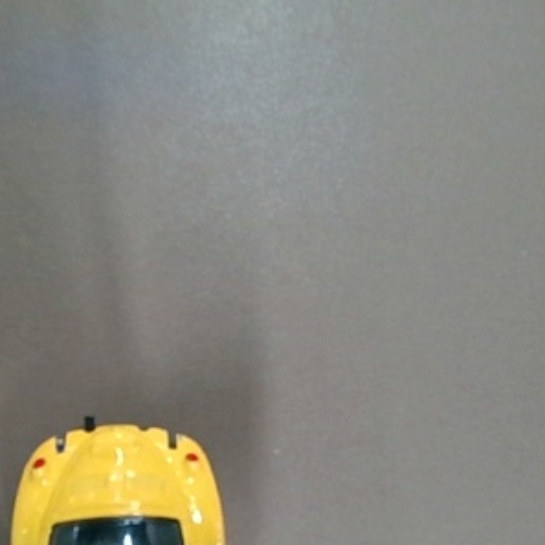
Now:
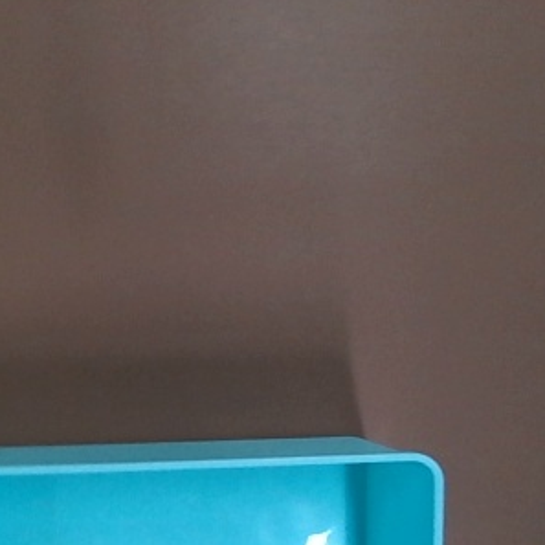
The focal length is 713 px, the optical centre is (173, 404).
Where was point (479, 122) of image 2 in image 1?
out of view
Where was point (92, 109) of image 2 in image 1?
out of view
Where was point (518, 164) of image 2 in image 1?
out of view
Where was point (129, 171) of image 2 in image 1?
out of view
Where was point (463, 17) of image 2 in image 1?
out of view
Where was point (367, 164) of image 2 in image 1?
[464, 335]
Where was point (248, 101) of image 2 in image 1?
[176, 180]
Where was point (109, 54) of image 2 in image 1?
out of view
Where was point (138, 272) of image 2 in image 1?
out of view
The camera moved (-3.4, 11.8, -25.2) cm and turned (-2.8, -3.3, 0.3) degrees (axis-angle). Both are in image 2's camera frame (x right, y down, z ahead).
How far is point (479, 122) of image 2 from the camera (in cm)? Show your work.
In image 1: out of view, so can't triangulate
Estimated depth ≈ 41.8 cm
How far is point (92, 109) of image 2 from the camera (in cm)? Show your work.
In image 1: out of view, so can't triangulate
Estimated depth ≈ 41.7 cm
